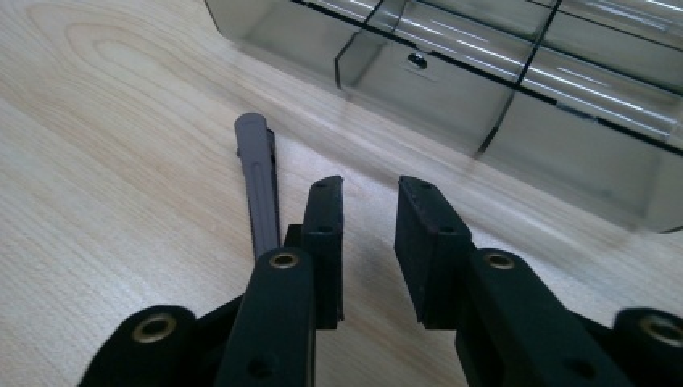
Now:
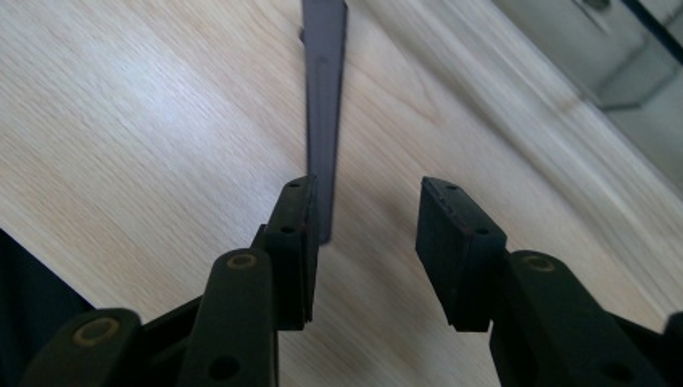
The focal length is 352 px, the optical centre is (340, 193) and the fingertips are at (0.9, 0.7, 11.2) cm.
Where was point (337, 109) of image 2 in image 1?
[275, 201]
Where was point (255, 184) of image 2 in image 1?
[206, 286]
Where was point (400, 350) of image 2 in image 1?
out of view
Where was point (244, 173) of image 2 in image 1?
[195, 278]
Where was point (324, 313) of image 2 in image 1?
out of view
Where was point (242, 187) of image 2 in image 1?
[193, 292]
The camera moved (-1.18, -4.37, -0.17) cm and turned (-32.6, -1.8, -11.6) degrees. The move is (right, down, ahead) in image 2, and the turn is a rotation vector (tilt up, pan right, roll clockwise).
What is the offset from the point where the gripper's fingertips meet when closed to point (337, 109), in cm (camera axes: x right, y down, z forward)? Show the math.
Match in image 1: (275, 201)
Lens distortion: small
Corrected for the turn = (275, 201) rotated by (32.6, 1.8, 11.6) degrees = (299, -35)
Shift in y = -35 − 109 = -144 px
Pixels from centre = -35 − 193 = -228 px
Depth = (focal length × move down − pixels from centre × move ahead) / shift = (352 × (-4.37) − (-228) × (-0.17)) / (-144) = (-1538.24 − 38.76) / (-144) = -1577 / (-144) = 11.0 cm
Right of the camera = (x − centre x) × depth / focal length = (337 − 340) × 11.0 / 352 = -0.1 cm
Down from the camera = (y − centre y) × depth / focal length = (109 − 193) × 11.0 / 352 = -2.6 cm
From the fingertips = (right, down, depth) − fingertips = (-0.1, -2.6, 11.0) − (0.9, 0.7, 11.2) = (-1.0, -3.3, -0.2) cm
Would the fingertips close on that exact spot? no
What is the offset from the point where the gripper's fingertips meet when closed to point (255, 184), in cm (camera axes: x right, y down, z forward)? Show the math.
Match in image 1: (206, 286)
Lens distortion: small
Corrected for the turn = (206, 286) rotated by (32.6, 1.8, 11.6) degrees = (219, 52)
Shift in y = 52 − 184 = -132 px
Pixels from centre = 52 − 193 = -141 px
Depth = (focal length × move down − pixels from centre × move ahead) / shift = (352 × (-4.37) − (-141) × (-0.17)) / (-132) = (-1538.24 − 23.97) / (-132) = -1562.21 / (-132) = 11.8 cm
Right of the camera = (x − centre x) × depth / focal length = (255 − 340) × 11.8 / 352 = -2.8 cm
Down from the camera = (y − centre y) × depth / focal length = (184 − 193) × 11.8 / 352 = -0.3 cm
From the fingertips = (right, down, depth) − fingertips = (-2.8, -0.3, 11.8) − (0.9, 0.7, 11.2) = (-3.7, -1.0, 0.6) cm
Would the fingertips close on that exact spot? maybe
